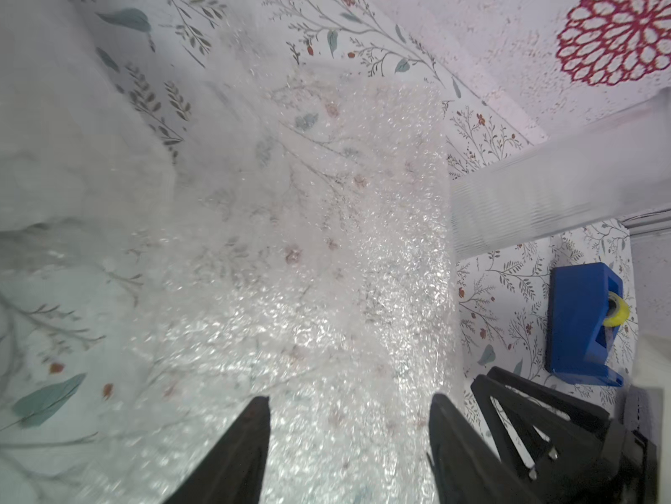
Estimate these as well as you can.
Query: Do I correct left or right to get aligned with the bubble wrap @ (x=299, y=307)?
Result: Easy: left.
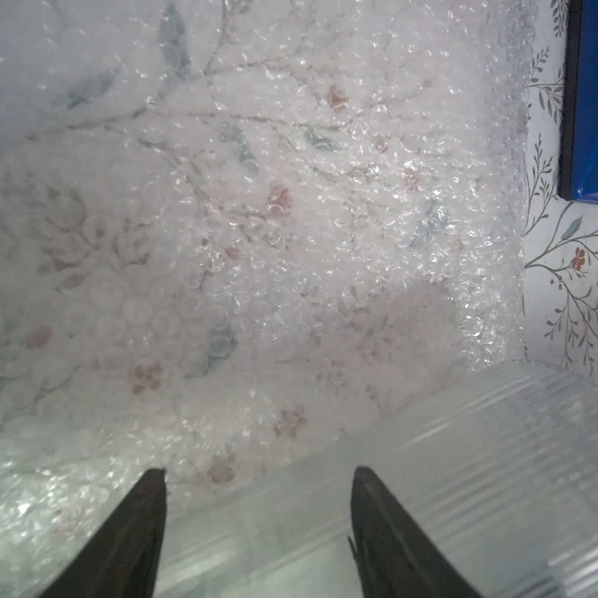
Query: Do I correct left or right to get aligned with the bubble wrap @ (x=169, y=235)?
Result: Easy: left.
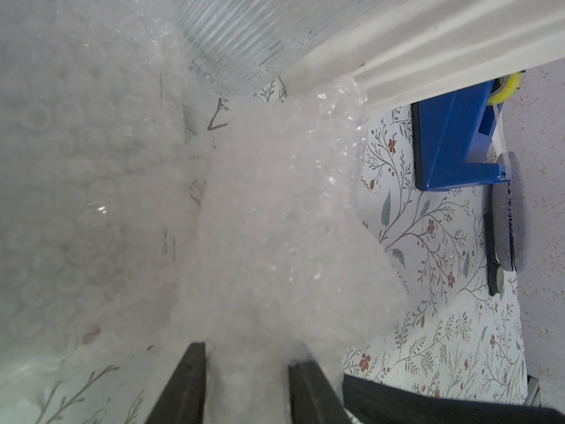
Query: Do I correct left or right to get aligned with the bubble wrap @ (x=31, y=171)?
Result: Easy: left.
